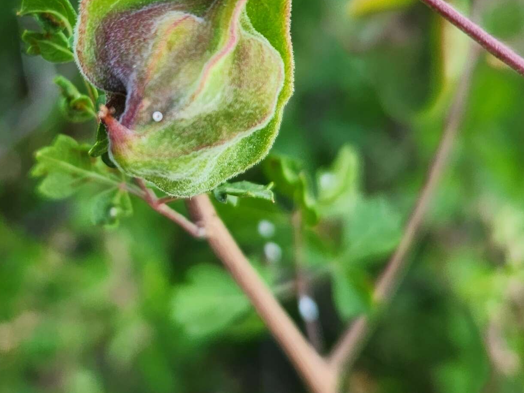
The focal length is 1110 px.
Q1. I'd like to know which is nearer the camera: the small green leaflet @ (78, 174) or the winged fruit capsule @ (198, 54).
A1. The winged fruit capsule is the nearer one.

